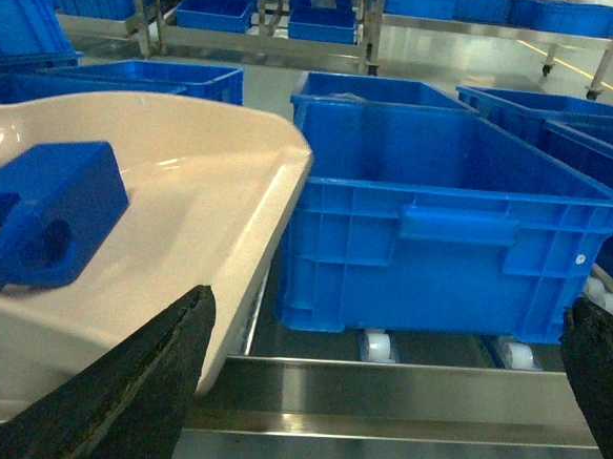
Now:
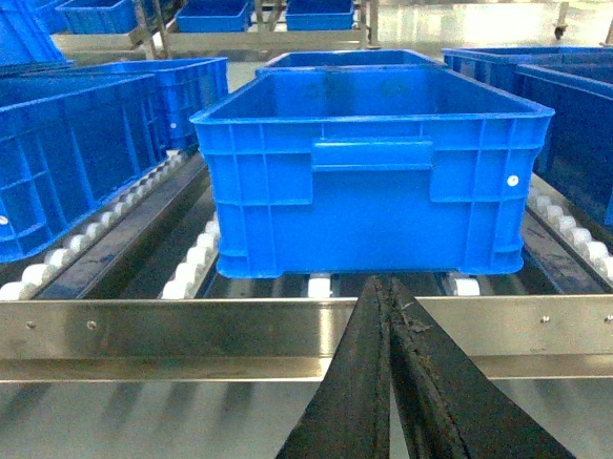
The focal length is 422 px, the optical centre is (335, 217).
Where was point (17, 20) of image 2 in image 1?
[29, 6]
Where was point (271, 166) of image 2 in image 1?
[355, 227]
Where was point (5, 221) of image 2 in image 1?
hidden
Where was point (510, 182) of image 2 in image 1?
[578, 260]
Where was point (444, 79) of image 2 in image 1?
[480, 129]
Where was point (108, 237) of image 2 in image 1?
hidden
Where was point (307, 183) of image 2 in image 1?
[387, 246]
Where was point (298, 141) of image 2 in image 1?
[387, 206]
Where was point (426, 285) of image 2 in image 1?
[477, 345]
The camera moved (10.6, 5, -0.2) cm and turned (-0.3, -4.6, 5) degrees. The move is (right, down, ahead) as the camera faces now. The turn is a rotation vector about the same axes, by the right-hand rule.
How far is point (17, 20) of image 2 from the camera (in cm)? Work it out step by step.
Match in image 1: (29, 6)
Lens distortion: small
Without the rotation = (29, 6) rotated by (0.3, 4.6, -5) degrees = (61, 39)
Parallax in x = 61 - 17 = 44 px
Pixels from centre = 61 - 335 = -274 px
Depth = (focal length × move right - pixels from centre × move ahead) / parallax = (422 × 10.6 - (-274) × (-0.2)) / 44 = (4473.2 - 54.8) / 44 = 4418.4 / 44 = 100.4 cm
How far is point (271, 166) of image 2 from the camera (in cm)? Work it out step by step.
Match in image 1: (355, 227)
Lens distortion: small
Without the rotation = (355, 227) rotated by (0.3, 4.6, -5) degrees = (390, 222)
Parallax in x = 390 - 271 = 119 px
Pixels from centre = 390 - 335 = 55 px
Depth = (focal length × move right - pixels from centre × move ahead) / parallax = (422 × 10.6 - 55 × (-0.2)) / 119 = (4473.2 - (-11)) / 119 = 4484.2 / 119 = 37.7 cm
